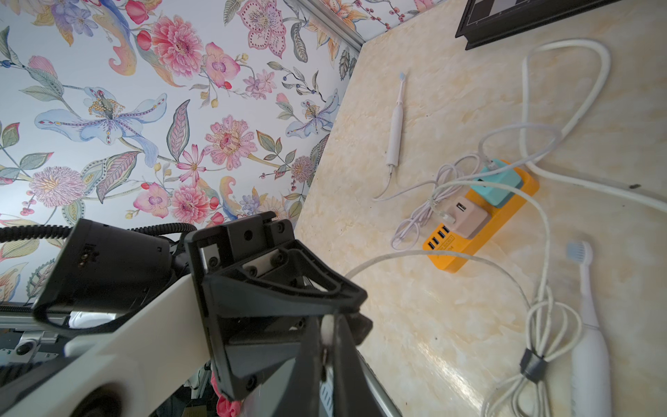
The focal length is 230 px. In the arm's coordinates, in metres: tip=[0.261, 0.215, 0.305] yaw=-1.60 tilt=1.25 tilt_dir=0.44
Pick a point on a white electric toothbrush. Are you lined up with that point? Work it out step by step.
White electric toothbrush: at (588, 346)
Going straight down, the gripper lands at: (553, 347)
Offset right in the picture ≈ 0.028 m
Offset up in the picture ≈ 0.000 m
Picture right, in the arm's axes = (cos(yaw), sin(yaw)) = (cos(-1.60), sin(-1.60)) = (-0.029, -1.000)
Picture up, in the arm's axes = (-sin(yaw), cos(yaw)) = (1.000, -0.029)
Move = offset right * picture right + offset up * picture up = 0.028 * (-0.029, -1.000) + 0.000 * (1.000, -0.029) = (-0.001, -0.028) m
New position = tip + move = (0.261, 0.215) + (-0.001, -0.028) = (0.260, 0.187) m
Distance to move = sqrt((-0.001)^2 + (-0.028)^2) = 0.028 m
Lined up (within 0.02 m)? 0.028 >= 0.02, so no
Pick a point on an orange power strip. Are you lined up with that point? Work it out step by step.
Orange power strip: at (491, 228)
Going straight down, the gripper lands at: (553, 347)
Offset right in the picture ≈ -0.011 m
Offset up in the picture ≈ 0.124 m
Picture right, in the arm's axes = (cos(yaw), sin(yaw)) = (cos(-1.60), sin(-1.60)) = (-0.029, -1.000)
Picture up, in the arm's axes = (-sin(yaw), cos(yaw)) = (1.000, -0.029)
Move = offset right * picture right + offset up * picture up = -0.011 * (-0.029, -1.000) + 0.124 * (1.000, -0.029) = (0.124, 0.007) m
New position = tip + move = (0.261, 0.215) + (0.124, 0.007) = (0.385, 0.222) m
Distance to move = sqrt(0.124^2 + 0.007^2) = 0.124 m
Lined up (within 0.02 m)? 0.124 >= 0.02, so no
